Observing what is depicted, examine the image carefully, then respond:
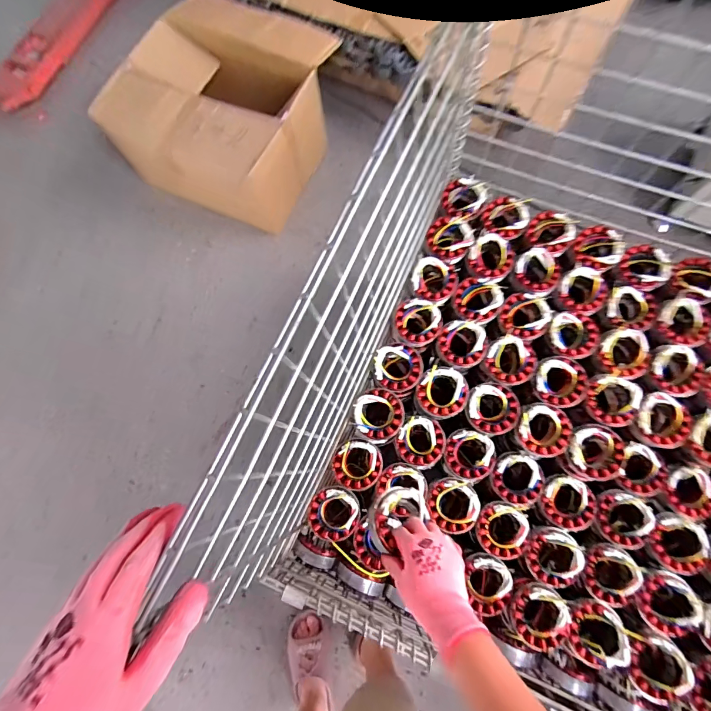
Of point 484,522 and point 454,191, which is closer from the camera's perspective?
point 484,522

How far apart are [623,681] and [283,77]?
1601 millimetres

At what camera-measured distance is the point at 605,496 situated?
0.616m

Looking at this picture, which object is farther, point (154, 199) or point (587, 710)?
point (154, 199)

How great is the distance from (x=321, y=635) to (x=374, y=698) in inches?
12.26

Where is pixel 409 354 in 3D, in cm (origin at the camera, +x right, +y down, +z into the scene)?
(9.6, -0.2, 64.8)

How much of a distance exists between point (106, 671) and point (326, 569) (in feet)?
1.606

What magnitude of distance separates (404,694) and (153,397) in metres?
1.095

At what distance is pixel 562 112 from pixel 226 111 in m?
0.911

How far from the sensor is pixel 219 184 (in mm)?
1112

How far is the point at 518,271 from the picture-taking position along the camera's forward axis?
67.9 centimetres

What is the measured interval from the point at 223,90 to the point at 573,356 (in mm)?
1232

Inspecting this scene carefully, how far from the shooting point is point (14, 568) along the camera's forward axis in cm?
123.6

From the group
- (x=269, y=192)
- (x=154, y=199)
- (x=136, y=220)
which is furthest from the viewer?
(x=136, y=220)

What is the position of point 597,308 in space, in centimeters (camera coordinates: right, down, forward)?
(44.8, -8.7, 66.4)

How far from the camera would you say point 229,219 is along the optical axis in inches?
48.39

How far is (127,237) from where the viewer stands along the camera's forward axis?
1481mm

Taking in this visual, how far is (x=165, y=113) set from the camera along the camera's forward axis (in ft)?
3.458

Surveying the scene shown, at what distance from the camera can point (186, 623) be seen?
0.803 ft

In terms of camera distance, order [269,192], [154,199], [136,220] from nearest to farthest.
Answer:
[269,192], [154,199], [136,220]

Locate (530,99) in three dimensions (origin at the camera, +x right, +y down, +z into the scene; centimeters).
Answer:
(25.9, -37.7, 53.4)

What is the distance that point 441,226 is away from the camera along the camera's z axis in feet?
2.319
